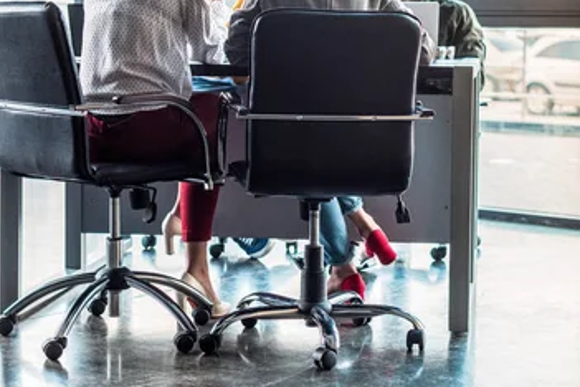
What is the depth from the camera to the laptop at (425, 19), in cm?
387.9
